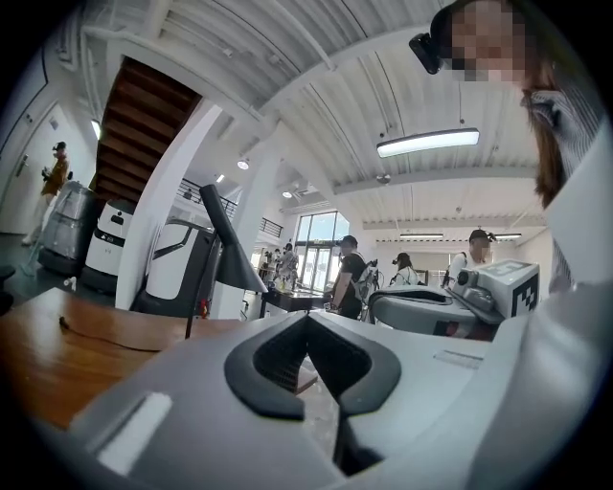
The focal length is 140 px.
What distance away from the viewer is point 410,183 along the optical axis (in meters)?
1.911

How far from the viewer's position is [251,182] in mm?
1341

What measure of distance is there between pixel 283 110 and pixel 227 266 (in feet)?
6.569

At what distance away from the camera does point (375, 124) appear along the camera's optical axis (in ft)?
4.480

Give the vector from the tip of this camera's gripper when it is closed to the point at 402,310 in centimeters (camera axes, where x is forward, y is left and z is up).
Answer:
(0.3, -8.2, -1.0)

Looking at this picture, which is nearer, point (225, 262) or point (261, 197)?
point (225, 262)

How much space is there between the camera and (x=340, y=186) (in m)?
2.668

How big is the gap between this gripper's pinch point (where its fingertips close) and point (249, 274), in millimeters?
284

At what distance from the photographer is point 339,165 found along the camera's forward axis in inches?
86.57

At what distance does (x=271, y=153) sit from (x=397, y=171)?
197.5 centimetres

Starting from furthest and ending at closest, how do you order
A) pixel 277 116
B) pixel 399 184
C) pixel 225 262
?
pixel 399 184
pixel 277 116
pixel 225 262

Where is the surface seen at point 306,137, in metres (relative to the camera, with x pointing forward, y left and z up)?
(1.780, 0.008, 1.496)

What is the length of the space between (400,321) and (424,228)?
4270 mm

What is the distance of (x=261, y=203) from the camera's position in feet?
4.538

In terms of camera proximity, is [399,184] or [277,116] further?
[399,184]

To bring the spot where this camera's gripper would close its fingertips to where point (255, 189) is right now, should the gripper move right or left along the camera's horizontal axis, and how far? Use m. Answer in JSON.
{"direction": "left", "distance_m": 0.511}

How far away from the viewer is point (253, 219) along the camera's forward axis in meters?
1.319

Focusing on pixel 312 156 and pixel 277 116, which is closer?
pixel 277 116

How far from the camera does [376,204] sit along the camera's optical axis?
10.050 feet

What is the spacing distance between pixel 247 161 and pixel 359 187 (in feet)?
18.336

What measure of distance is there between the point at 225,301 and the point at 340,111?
2.324 m

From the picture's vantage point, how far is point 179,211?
16.287ft

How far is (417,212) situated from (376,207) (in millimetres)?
1037

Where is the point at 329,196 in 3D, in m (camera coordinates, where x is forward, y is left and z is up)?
(2.662, -0.427, 0.881)

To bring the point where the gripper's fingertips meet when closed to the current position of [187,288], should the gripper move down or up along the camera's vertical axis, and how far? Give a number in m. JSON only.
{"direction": "down", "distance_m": 0.410}

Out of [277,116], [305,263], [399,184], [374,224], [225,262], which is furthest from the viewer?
[305,263]

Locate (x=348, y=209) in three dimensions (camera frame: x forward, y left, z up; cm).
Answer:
(326.6, -97.3, 79.1)
